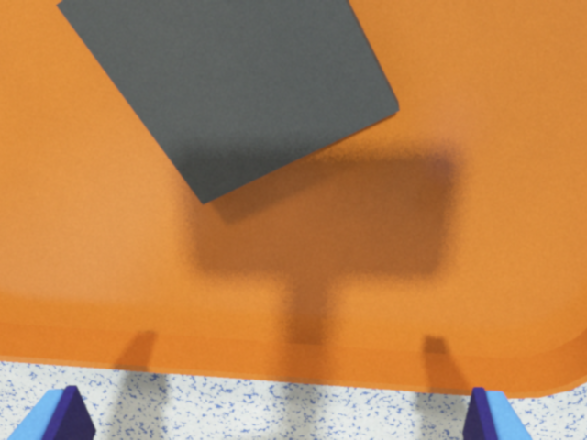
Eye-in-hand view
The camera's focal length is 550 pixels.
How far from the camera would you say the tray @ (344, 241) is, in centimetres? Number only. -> 14.3
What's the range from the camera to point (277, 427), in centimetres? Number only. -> 18.9
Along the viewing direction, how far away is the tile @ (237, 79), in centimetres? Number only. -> 11.8
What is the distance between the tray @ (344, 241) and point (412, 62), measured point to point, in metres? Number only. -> 0.049
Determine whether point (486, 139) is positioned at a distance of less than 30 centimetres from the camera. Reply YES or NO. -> YES.
